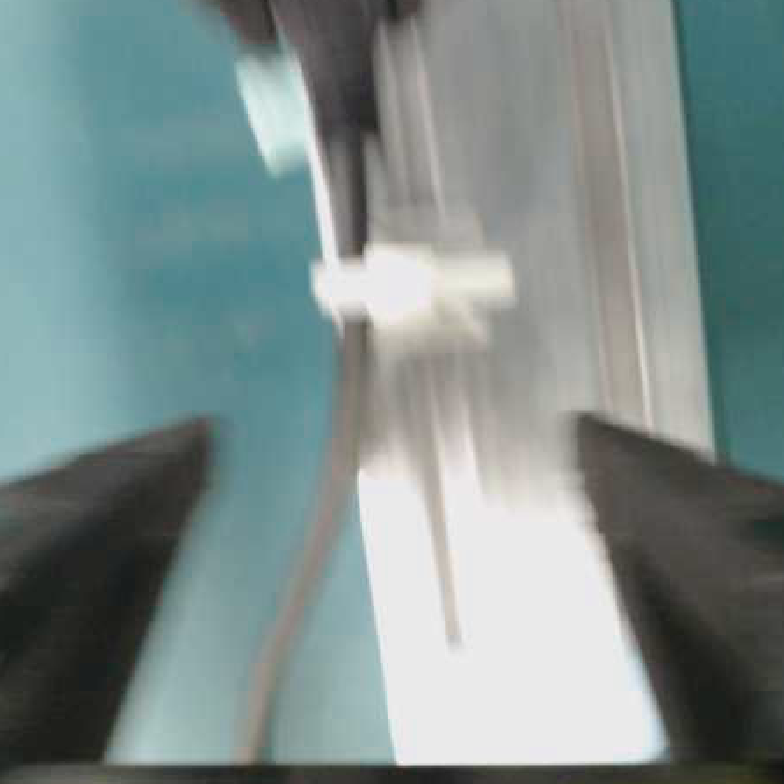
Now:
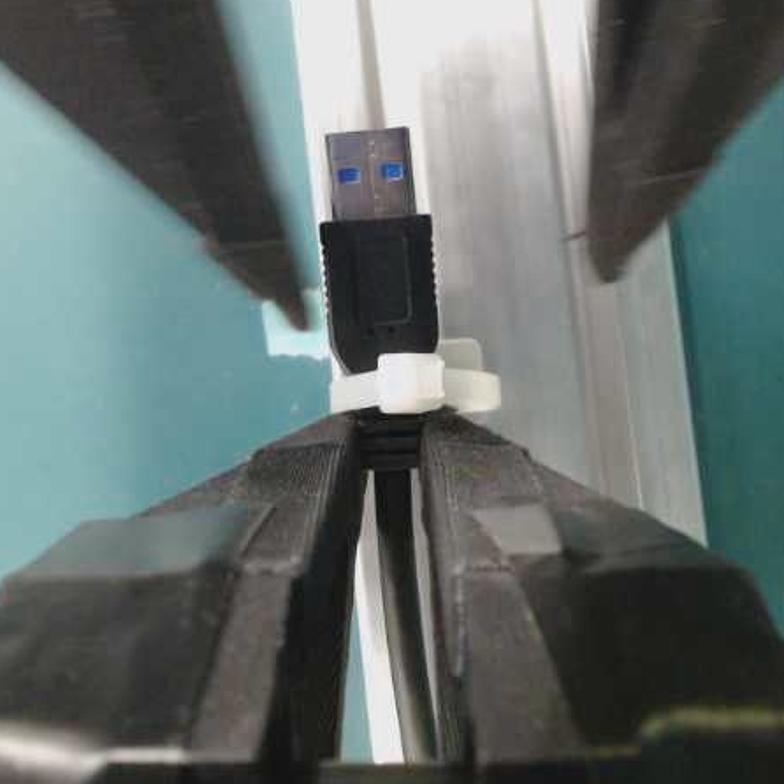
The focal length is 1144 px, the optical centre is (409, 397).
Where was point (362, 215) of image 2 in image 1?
moved
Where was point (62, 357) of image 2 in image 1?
out of view
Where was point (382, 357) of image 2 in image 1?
moved
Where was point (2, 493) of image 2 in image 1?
out of view
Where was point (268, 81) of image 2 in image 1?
out of view
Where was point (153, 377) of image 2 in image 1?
out of view
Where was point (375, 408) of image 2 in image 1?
moved
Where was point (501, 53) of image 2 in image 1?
out of view
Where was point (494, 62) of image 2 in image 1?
out of view
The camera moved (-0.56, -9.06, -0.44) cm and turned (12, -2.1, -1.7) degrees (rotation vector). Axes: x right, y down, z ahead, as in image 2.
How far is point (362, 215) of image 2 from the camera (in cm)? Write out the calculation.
Same point in image 1: it moved, so can't triangulate
Depth by eye ~ 15.4 cm
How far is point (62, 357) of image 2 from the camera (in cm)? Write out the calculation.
Same point in image 1: out of view, so can't triangulate
Depth by eye ~ 21.9 cm
